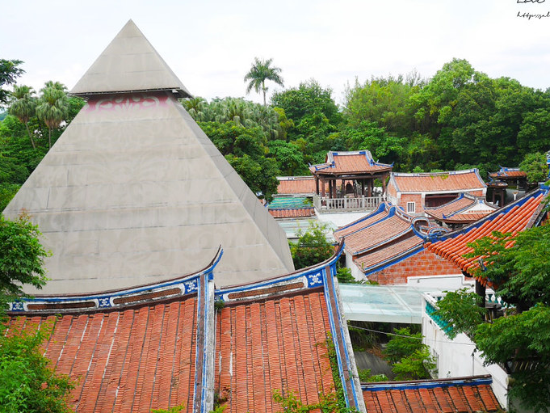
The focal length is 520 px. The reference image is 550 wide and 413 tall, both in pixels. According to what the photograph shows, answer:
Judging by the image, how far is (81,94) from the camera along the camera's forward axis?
15.4 metres

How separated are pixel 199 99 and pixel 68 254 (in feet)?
85.7

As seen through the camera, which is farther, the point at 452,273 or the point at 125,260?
the point at 452,273

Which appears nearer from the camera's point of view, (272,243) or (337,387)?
(337,387)

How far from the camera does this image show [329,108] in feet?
219

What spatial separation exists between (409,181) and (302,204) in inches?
351

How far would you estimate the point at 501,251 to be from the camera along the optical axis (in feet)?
30.0

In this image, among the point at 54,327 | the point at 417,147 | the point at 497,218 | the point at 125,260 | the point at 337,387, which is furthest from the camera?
the point at 417,147

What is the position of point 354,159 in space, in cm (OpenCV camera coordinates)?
(640, -375, 4269)

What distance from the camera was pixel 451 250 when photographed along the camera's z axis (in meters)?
11.5

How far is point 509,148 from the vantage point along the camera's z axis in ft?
172

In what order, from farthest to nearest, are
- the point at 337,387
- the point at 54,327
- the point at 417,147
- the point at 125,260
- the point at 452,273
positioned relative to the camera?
the point at 417,147, the point at 452,273, the point at 125,260, the point at 54,327, the point at 337,387

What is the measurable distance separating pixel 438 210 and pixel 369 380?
26.2 m

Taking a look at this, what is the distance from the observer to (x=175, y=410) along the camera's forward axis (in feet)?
23.5

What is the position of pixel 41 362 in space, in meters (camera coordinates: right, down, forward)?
(-3.37, 2.25, 7.45)

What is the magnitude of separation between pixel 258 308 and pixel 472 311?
4.12 metres

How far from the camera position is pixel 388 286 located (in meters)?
20.9

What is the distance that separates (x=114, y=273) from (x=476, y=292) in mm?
9196

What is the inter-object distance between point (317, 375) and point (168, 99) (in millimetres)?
9906

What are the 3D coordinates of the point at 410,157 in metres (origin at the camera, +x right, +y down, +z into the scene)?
(15.01, -5.40, 58.44)

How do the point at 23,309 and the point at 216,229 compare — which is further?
the point at 216,229

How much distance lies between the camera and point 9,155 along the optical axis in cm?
3033

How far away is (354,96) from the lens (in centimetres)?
7524
